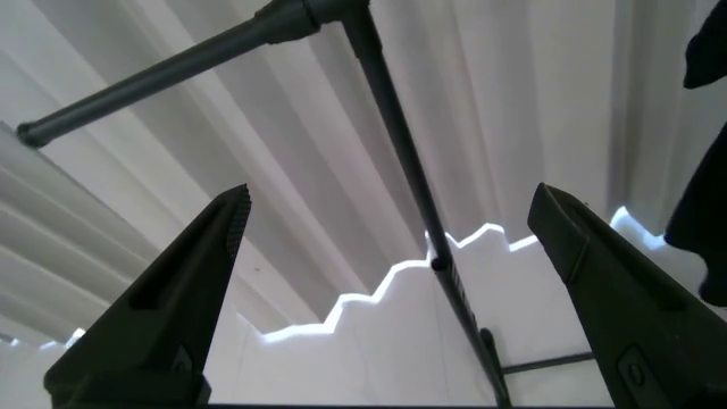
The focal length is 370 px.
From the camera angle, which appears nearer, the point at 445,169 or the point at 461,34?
the point at 461,34

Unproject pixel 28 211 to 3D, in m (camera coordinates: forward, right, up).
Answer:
(1.125, -1.018, -0.020)

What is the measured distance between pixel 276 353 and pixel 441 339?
0.58m

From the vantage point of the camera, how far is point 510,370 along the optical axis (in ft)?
3.37

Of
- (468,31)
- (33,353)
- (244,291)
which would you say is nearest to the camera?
(468,31)

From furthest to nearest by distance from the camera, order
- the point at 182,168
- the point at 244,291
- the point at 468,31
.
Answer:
1. the point at 244,291
2. the point at 182,168
3. the point at 468,31

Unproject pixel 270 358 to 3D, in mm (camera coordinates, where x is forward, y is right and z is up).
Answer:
(1310, -319, -544)

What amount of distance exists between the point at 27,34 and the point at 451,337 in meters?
1.24

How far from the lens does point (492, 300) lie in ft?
3.82

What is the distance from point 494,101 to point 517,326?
670 mm

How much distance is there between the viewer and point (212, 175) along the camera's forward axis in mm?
968

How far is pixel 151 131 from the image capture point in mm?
850

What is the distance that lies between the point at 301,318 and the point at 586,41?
117.3 cm

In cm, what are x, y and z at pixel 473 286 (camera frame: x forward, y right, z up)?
(121.0, 36.7, -26.7)

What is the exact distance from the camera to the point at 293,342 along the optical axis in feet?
4.32

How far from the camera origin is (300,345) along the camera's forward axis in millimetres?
1298

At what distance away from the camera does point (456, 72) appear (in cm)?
78.1

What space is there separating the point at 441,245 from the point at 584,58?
569mm

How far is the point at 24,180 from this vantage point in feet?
3.38

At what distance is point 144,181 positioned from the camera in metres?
0.97

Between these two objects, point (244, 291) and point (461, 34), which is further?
point (244, 291)

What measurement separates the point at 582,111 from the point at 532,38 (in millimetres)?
230

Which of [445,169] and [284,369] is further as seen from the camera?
[284,369]
